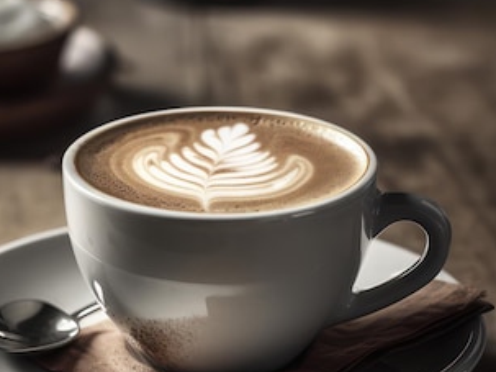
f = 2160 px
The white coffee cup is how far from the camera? around 60.1 cm
